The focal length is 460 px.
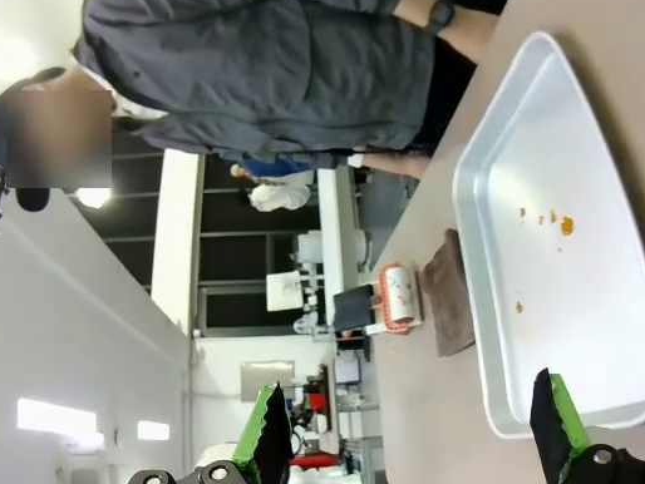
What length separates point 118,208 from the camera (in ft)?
20.992

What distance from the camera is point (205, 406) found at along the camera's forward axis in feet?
19.133

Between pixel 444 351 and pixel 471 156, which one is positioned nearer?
pixel 471 156

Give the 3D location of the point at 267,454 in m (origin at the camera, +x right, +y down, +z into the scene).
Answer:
(-0.014, 0.055, 0.109)

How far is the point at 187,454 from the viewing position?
17.434 ft

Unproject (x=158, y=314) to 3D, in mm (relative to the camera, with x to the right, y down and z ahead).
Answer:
(-1876, 818, 4976)

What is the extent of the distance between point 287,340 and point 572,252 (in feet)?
19.894

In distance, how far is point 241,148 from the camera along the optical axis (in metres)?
0.779

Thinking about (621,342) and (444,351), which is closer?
(621,342)

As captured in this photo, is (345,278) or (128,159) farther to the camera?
(128,159)

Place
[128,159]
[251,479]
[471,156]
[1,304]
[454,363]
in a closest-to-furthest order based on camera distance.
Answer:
[251,479] < [471,156] < [454,363] < [1,304] < [128,159]

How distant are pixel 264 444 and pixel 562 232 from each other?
0.383 metres

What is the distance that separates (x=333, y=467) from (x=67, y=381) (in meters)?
1.860

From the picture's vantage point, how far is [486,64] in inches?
21.05

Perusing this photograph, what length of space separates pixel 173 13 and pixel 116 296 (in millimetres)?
3615

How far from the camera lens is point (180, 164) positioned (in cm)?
690.9

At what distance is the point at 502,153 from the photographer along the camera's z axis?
0.513m

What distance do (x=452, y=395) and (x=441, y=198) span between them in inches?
12.49

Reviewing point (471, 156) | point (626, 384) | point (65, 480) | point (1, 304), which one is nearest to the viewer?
point (626, 384)

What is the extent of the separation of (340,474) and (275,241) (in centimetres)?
464.0

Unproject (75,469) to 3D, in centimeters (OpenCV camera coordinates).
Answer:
(-166.9, 152.7, 251.3)

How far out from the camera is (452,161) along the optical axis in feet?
2.216

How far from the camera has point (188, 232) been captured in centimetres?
651.2
